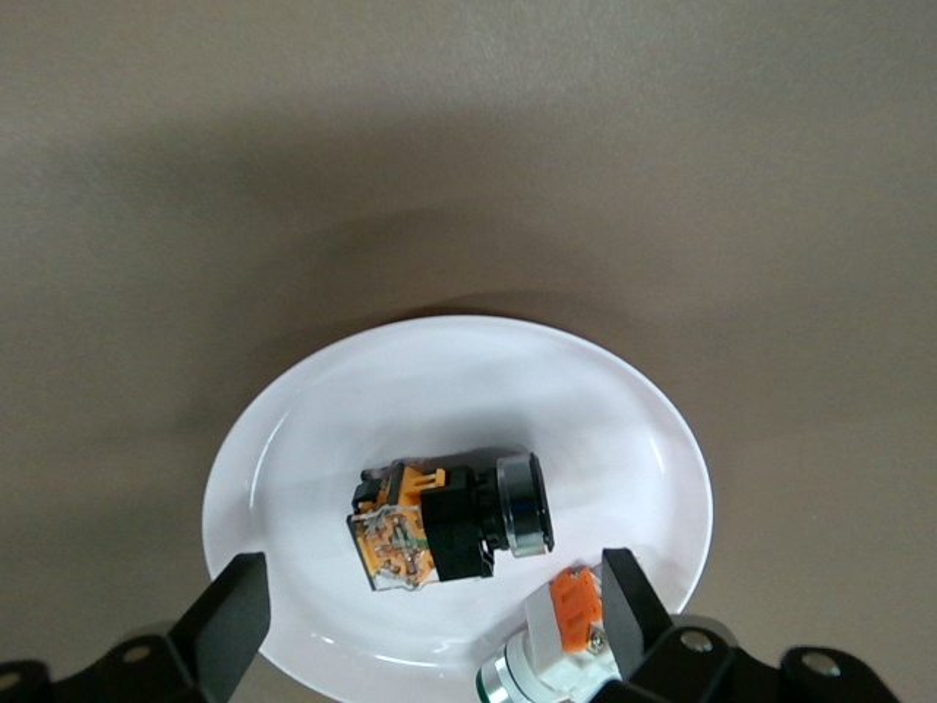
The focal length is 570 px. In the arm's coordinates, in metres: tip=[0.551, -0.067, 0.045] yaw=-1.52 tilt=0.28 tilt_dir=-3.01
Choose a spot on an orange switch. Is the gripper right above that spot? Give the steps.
Orange switch: at (448, 520)
Where the gripper would land: (436, 501)
Offset right in the picture ≈ 0.005 m
Offset up in the picture ≈ -0.004 m
Picture right, in the arm's axes = (cos(yaw), sin(yaw)) = (cos(-1.52), sin(-1.52)) = (0.051, -0.999)
Picture up, in the arm's axes = (-sin(yaw), cos(yaw)) = (0.999, 0.051)
Move = offset right × picture right + offset up × picture up = 0.005 × (0.051, -0.999) + (-0.004) × (0.999, 0.051) = (-0.004, -0.005) m
Target = tip + move = (0.551, -0.067) + (-0.004, -0.005) = (0.547, -0.072) m
Distance to move = √((-0.004)² + (-0.005)²) = 0.006 m
Lined up (within 0.02 m)? 0.006 < 0.02, so yes
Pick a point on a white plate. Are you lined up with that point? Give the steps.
White plate: at (322, 426)
Where the gripper would land: (436, 501)
Offset right in the picture ≈ -0.040 m
Offset up in the picture ≈ 0.017 m
Picture right, in the arm's axes = (cos(yaw), sin(yaw)) = (cos(-1.52), sin(-1.52)) = (0.051, -0.999)
Picture up, in the arm's axes = (-sin(yaw), cos(yaw)) = (0.999, 0.051)
Move = offset right × picture right + offset up × picture up = -0.040 × (0.051, -0.999) + 0.017 × (0.999, 0.051) = (0.015, 0.041) m
Target = tip + move = (0.551, -0.067) + (0.015, 0.041) = (0.566, -0.026) m
Distance to move = √(0.015² + 0.041²) = 0.044 m
Lined up (within 0.02 m)? 0.044 ≥ 0.02, so no
